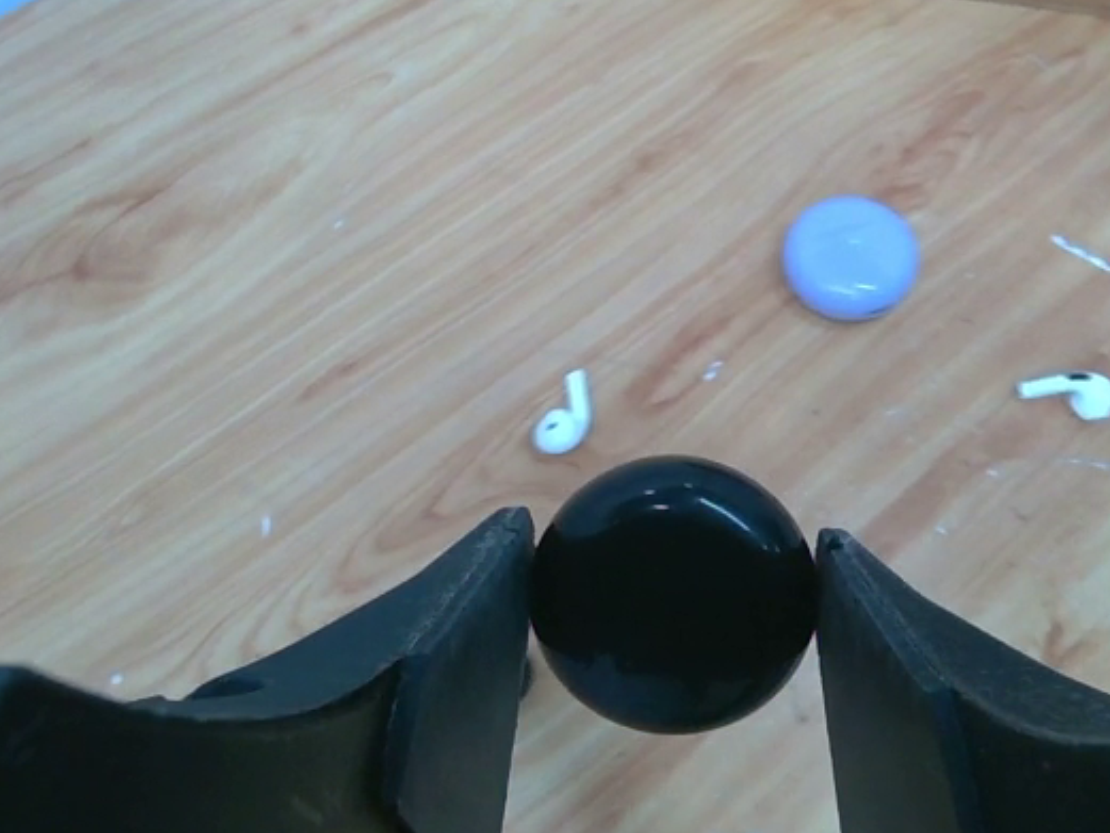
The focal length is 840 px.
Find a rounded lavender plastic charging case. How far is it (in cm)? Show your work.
Location: (851, 252)
Endpoints: (785, 258), (917, 258)
Span in pixels = 917 - 785 = 132 px
Real span ~ 4.8 cm
Distance from the camera = focal length * real span / span in pixels = 840 * 4.8 / 132 = 30.5 cm
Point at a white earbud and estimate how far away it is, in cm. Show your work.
Location: (563, 427)
Endpoints: (547, 453), (587, 388)
Span in pixels = sqrt((587 - 547)**2 + (453 - 388)**2) = 76 px
Real span ~ 2.8 cm
Distance from the camera = focal length * real span / span in pixels = 840 * 2.8 / 76 = 30.9 cm
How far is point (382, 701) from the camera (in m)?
0.074
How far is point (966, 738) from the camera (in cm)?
7.0
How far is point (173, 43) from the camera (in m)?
0.373
